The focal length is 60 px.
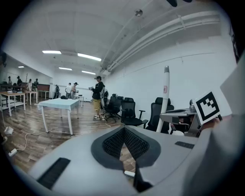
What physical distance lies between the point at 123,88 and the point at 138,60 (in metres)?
1.46

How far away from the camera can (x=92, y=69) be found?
465.3cm

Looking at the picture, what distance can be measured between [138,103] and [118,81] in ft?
6.50

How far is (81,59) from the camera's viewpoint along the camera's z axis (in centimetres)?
317.7

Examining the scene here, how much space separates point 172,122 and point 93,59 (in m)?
4.78

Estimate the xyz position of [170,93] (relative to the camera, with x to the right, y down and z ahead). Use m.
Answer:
(1.096, -0.089, 1.136)

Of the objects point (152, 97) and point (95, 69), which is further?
point (95, 69)

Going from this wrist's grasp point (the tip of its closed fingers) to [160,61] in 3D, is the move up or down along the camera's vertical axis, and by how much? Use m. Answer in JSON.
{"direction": "up", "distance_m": 1.092}

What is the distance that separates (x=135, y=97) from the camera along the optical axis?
208.7 centimetres

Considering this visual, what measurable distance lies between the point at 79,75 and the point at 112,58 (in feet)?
14.02

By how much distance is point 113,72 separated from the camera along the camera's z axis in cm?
440.5

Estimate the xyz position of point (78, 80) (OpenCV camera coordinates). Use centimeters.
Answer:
(-458.7, -170.6, 486.0)

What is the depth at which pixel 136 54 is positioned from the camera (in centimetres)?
222.9

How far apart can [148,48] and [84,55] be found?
2.75m

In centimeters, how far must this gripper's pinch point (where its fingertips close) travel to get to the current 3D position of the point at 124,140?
3.6

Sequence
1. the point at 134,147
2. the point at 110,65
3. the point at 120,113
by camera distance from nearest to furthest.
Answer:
the point at 134,147
the point at 120,113
the point at 110,65

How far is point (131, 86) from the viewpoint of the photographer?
236.4 cm

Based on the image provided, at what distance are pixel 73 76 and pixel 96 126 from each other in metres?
5.83

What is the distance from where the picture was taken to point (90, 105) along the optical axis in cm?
460.1

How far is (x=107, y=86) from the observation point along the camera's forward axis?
16.764 ft

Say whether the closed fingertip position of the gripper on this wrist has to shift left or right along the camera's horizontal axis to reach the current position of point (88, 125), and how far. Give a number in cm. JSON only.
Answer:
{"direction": "left", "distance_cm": 113.8}

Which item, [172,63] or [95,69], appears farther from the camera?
[95,69]

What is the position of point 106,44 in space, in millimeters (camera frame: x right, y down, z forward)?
(-813, -2585, 2185)

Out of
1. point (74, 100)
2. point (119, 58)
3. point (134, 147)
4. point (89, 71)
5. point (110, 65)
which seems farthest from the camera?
point (89, 71)

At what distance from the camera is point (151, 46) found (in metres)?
1.58

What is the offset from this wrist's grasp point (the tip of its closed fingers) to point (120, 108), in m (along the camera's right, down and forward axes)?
(-0.153, 0.531, 2.780)

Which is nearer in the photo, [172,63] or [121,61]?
[172,63]
